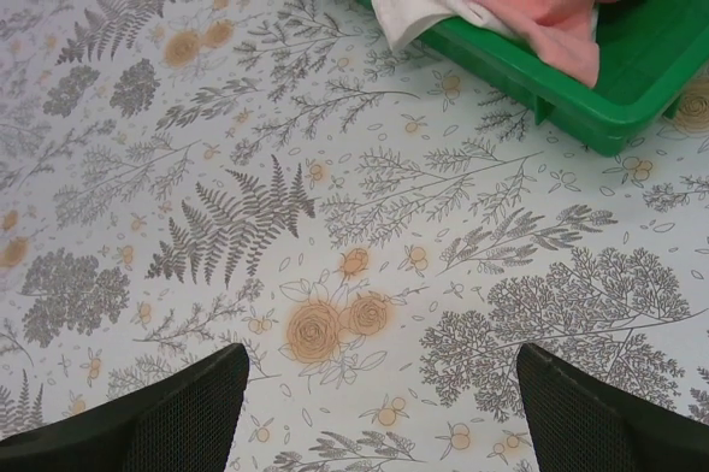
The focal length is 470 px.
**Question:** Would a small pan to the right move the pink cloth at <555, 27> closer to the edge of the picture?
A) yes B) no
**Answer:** B

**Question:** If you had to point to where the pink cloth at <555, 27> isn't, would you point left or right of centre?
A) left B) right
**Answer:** A

